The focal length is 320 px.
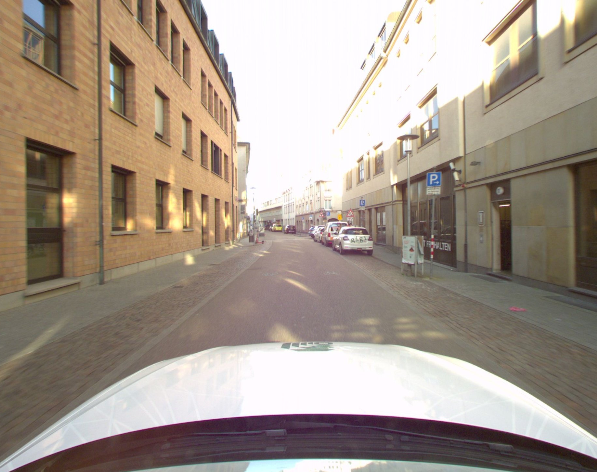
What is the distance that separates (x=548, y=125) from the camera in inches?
274

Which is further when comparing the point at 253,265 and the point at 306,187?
the point at 306,187

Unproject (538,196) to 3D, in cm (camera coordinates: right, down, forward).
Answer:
(571, -92, 739)

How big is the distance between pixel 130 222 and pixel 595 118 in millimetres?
12798

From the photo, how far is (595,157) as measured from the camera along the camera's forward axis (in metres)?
5.93

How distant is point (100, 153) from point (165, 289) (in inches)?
164

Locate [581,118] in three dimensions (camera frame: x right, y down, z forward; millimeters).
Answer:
(5629, -2303, 6096)

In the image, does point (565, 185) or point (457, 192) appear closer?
point (565, 185)

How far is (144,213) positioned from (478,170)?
11.7 m

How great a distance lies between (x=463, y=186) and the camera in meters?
10.8

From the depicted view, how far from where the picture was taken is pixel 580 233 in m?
6.65

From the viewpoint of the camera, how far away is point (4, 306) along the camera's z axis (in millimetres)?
6146

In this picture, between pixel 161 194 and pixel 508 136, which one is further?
pixel 161 194

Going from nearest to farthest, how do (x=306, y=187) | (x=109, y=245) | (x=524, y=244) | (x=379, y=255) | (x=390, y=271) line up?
1. (x=524, y=244)
2. (x=109, y=245)
3. (x=390, y=271)
4. (x=379, y=255)
5. (x=306, y=187)

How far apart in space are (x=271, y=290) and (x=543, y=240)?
21.2ft

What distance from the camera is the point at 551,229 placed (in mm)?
7039

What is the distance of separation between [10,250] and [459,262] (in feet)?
41.5

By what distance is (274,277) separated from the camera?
936cm

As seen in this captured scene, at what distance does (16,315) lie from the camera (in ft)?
19.5

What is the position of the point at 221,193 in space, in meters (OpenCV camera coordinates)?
(-5.72, -3.08, 23.22)

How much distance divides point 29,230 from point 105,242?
8.06 ft

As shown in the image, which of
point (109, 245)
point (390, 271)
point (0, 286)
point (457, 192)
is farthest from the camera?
point (457, 192)

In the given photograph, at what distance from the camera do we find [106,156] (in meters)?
9.34
